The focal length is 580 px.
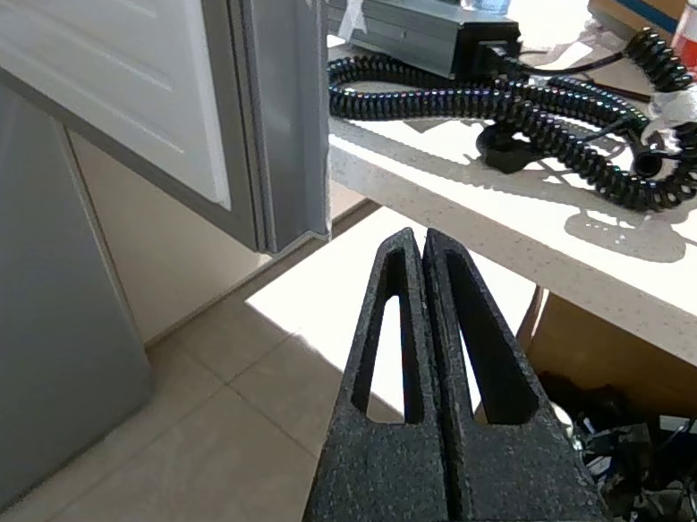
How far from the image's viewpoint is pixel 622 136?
49.6 centimetres

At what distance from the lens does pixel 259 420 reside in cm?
119.3

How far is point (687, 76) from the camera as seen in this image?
37.3 centimetres

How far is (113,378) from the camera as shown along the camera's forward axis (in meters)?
1.103

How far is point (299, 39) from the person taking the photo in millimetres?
369

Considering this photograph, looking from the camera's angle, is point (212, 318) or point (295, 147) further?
point (212, 318)

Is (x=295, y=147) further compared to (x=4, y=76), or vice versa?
(x=4, y=76)

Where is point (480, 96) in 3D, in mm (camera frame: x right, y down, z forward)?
(102, -128, 446)

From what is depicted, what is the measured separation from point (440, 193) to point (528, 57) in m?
0.299

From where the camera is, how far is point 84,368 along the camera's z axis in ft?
3.412

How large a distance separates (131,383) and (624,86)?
3.253 ft

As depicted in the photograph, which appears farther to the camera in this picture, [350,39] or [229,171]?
[350,39]

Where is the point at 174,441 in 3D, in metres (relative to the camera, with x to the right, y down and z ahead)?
(-0.344, 0.355, 1.160)

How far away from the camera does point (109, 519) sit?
41.26 inches

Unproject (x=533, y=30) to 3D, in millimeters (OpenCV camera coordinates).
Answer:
(208, -260, 646)

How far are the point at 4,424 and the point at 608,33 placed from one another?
106.0 cm

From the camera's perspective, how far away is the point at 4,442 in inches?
38.64

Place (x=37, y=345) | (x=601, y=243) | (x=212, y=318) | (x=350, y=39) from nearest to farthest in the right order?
1. (x=601, y=243)
2. (x=350, y=39)
3. (x=37, y=345)
4. (x=212, y=318)

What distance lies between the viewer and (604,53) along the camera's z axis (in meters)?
0.643

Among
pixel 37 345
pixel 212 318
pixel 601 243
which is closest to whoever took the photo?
pixel 601 243

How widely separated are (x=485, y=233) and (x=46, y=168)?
0.674 meters

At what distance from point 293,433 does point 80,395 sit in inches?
15.74

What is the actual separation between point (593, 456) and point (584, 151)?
0.735m
